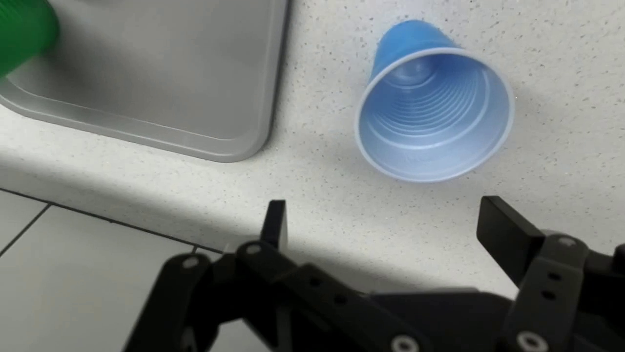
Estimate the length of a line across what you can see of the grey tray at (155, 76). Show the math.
Actual span ≈ 22.2 cm
Edges: (51, 50), (276, 84)
Span in pixels = √((276 - 51)² + (84 - 50)²) = 228 px
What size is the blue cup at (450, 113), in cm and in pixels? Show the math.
Actual span ≈ 8.8 cm
Edges: (367, 86), (508, 132)
Span in pixels = √((508 - 367)² + (132 - 86)²) = 148 px
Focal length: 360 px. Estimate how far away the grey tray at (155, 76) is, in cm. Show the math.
Distance = focal length × actual span / span in pixels = 360 × 22.2 / 228 = 35.1 cm
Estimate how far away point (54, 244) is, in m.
0.449
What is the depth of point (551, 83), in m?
0.306
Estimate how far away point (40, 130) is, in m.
0.410
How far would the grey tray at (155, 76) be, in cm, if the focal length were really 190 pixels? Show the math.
Distance = focal length × actual span / span in pixels = 190 × 22.2 / 228 = 18.5 cm
